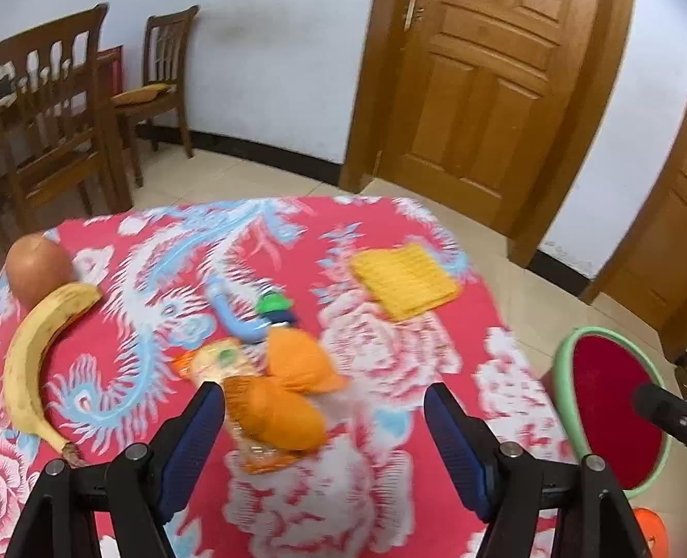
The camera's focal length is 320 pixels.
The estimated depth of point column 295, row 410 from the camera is 15.6 cm.
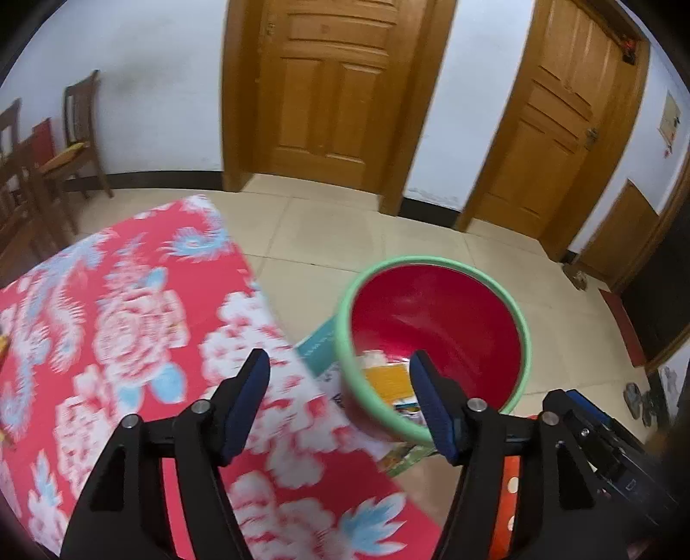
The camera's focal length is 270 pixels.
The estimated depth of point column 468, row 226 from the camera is 146.7 cm.
